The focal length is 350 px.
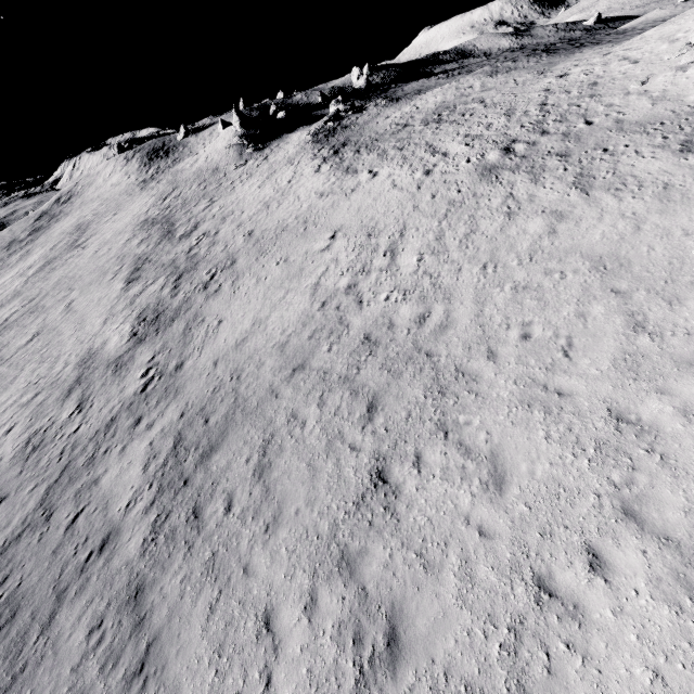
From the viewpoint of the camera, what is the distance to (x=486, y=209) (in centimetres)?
1666

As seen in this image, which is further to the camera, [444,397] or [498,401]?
[444,397]

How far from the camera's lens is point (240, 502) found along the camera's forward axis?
1030cm

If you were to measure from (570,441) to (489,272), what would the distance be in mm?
7482

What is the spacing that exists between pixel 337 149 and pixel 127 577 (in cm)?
3640

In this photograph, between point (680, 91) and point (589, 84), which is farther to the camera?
point (589, 84)

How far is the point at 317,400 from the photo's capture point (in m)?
12.4

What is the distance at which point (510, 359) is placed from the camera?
10.5m

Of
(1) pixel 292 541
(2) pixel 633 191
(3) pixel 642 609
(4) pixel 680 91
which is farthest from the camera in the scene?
(4) pixel 680 91

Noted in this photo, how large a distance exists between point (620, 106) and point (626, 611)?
2251 cm

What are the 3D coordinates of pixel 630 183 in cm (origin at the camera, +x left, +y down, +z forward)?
(-1113, -640, 1362)

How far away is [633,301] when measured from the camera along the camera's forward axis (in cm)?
1009

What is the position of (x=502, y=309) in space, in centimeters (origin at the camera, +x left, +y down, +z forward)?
(-541, -130, 1205)

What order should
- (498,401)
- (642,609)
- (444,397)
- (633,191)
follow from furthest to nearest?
(633,191), (444,397), (498,401), (642,609)

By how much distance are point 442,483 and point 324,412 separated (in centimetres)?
460

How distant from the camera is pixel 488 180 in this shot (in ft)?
60.4

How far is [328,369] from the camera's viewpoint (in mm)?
13336

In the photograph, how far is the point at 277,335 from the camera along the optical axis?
15969 millimetres

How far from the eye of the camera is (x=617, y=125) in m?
16.7

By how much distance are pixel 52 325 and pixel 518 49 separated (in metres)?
104

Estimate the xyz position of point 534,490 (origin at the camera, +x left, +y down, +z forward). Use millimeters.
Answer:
(-4182, 3212, 7758)

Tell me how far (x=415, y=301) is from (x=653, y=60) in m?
20.9

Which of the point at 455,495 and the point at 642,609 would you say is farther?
the point at 455,495
